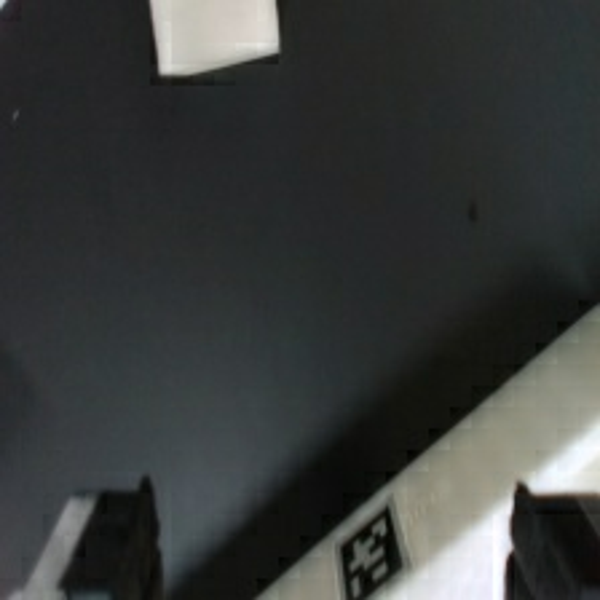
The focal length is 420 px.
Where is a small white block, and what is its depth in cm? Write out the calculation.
Location: (215, 33)
Edges: (154, 40), (279, 40)
Size in pixels = 279 − 154 = 125 px
Physical size ≈ 3.2 cm
Distance from the camera = focal length × physical size ÷ size in pixels = 420 × 3.2 ÷ 125 = 10.8 cm
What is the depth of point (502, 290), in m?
0.152
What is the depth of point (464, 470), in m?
0.145
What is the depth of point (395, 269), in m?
0.149
